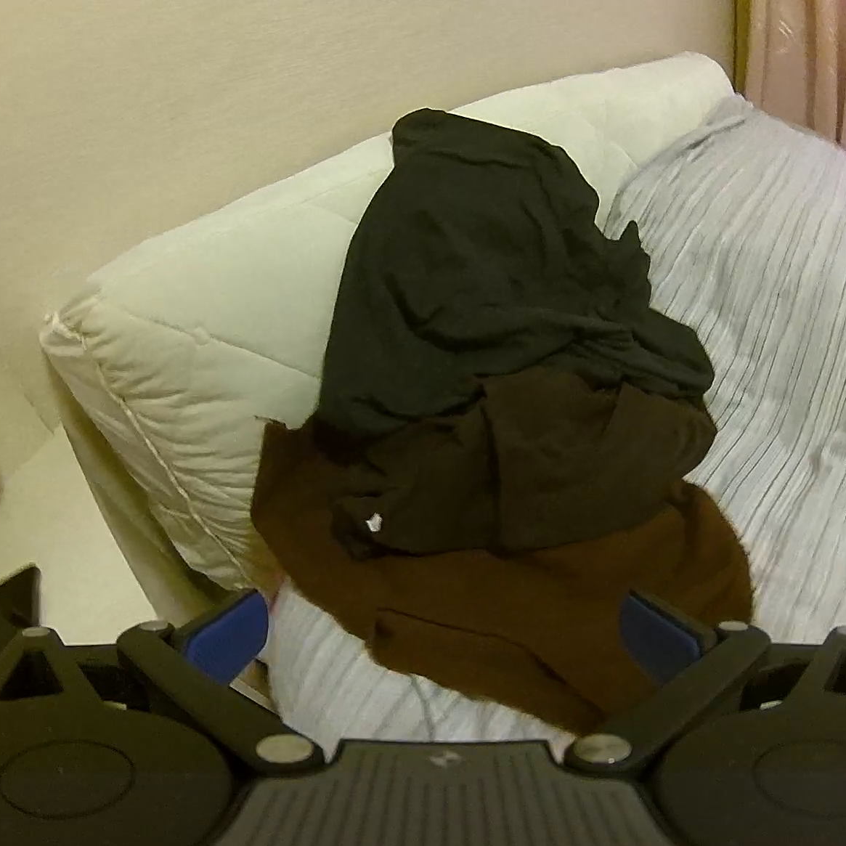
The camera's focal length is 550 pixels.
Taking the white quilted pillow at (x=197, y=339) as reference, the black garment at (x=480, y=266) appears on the right side in the photo.
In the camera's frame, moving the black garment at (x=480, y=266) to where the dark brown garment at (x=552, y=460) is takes 5.4 cm right, 20.1 cm down and 8.3 cm back.
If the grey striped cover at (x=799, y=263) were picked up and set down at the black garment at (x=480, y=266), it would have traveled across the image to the left.
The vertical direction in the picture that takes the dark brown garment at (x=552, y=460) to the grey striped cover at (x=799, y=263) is up.
